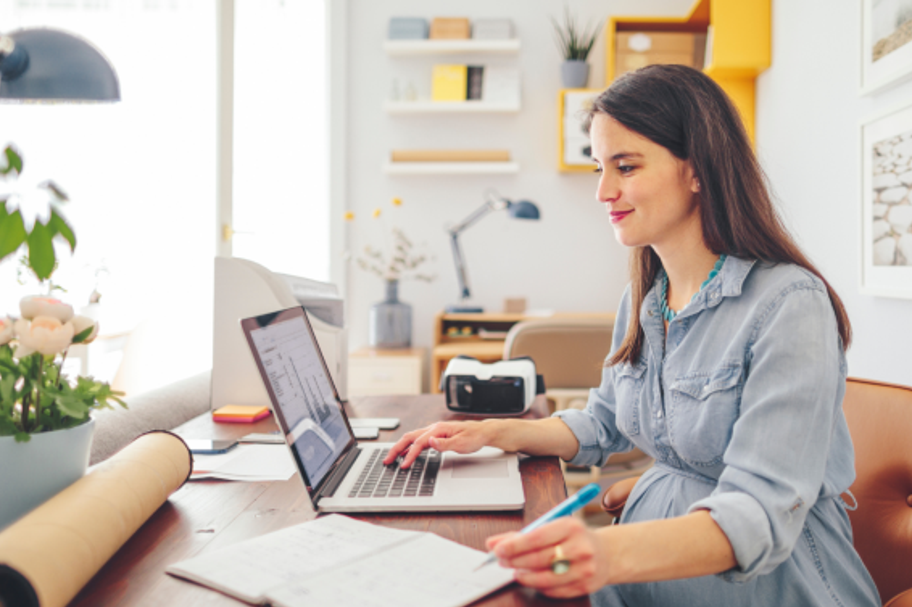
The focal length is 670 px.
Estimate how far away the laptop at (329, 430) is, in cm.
90.9
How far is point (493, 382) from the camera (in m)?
1.403
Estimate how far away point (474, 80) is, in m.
3.562
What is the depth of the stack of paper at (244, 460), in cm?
104.4
